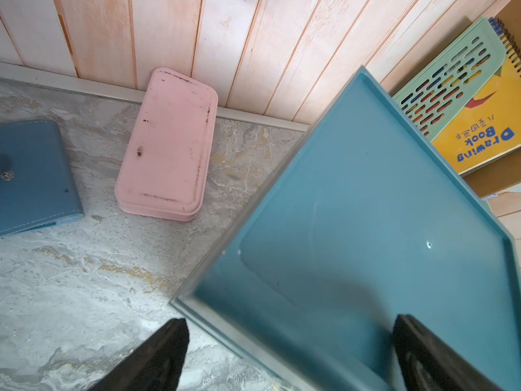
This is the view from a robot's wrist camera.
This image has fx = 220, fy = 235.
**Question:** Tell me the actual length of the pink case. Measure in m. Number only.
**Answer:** 0.198

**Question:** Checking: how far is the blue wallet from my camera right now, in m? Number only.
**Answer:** 0.217

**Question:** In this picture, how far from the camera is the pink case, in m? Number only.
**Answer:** 0.258

